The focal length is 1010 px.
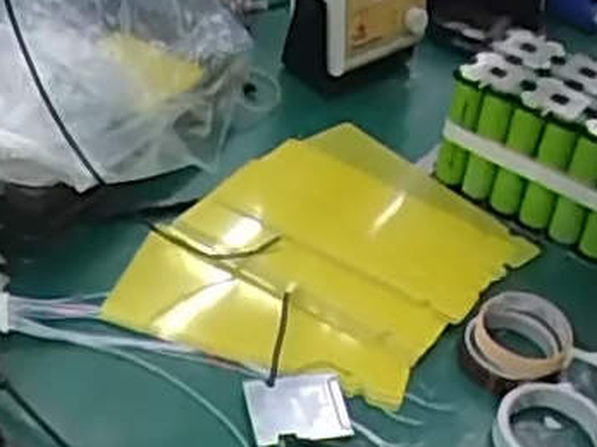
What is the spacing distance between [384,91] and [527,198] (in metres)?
0.265

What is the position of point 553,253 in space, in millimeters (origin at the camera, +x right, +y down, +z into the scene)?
(254, 30, 1025)

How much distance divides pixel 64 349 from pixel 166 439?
126mm

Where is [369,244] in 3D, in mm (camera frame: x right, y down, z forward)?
(70, 21, 1015)

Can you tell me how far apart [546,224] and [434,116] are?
0.769ft

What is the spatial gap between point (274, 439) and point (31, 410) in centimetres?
19.4

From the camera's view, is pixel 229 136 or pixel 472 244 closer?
pixel 472 244

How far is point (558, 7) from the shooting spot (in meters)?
1.408

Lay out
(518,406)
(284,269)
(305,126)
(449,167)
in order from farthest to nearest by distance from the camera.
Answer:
1. (305,126)
2. (449,167)
3. (284,269)
4. (518,406)

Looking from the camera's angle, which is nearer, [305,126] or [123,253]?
[123,253]

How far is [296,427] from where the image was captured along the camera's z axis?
0.819 m

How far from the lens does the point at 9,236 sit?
922mm

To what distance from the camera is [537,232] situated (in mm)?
1048

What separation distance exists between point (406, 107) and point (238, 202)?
28.8cm

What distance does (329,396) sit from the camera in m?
0.842

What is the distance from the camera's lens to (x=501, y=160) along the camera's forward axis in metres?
1.029

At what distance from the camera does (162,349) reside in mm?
865

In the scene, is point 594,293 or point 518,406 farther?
point 594,293

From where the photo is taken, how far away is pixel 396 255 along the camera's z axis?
1.010 meters

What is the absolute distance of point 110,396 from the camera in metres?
0.833

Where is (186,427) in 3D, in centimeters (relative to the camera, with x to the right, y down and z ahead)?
(-9.1, 16.4, 82.1)

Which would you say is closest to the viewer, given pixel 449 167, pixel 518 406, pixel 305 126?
pixel 518 406

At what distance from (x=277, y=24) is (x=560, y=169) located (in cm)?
46.9
